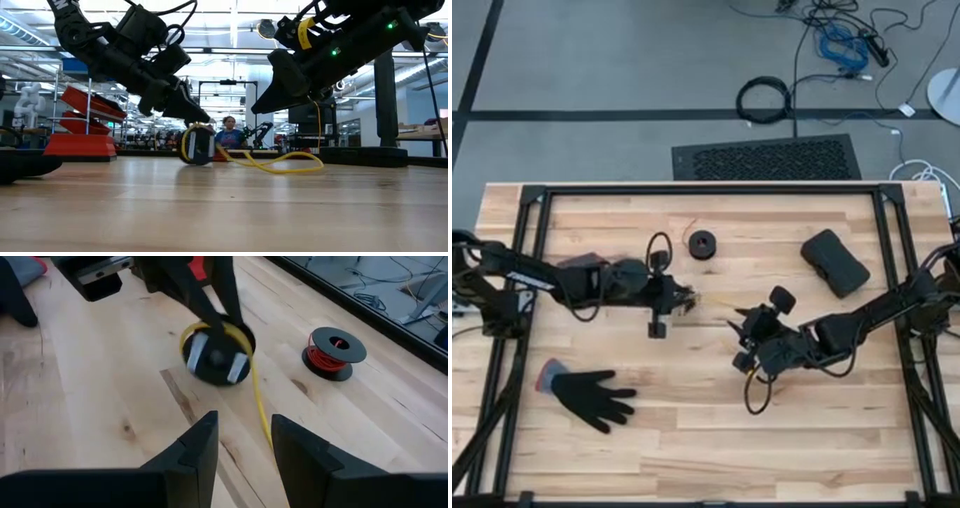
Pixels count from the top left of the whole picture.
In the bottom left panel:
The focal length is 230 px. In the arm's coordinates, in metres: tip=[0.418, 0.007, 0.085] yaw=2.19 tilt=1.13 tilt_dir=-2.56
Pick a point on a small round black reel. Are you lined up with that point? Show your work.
Small round black reel: at (215, 361)
Where the gripper would land if it went straight down: (229, 488)
Gap right in the picture ≈ -0.015 m
Gap up in the picture ≈ 0.093 m
Picture right, in the arm's axes = (cos(yaw), sin(yaw)) = (cos(2.19), sin(2.19)) = (-0.580, 0.814)
Picture up, in the arm's axes = (-sin(yaw), cos(yaw)) = (-0.814, -0.580)
Move = gap right × picture right + gap up × picture up = -0.015 × (-0.580, 0.814) + 0.093 × (-0.814, -0.580) = (-0.067, -0.066) m
New position = tip + move = (0.418, 0.007) + (-0.067, -0.066) = (0.351, -0.059) m
Length of the move = √((-0.067)² + (-0.066)²) = 0.094 m
Lined up (within 0.02 m)? 0.094 ≥ 0.02, so no
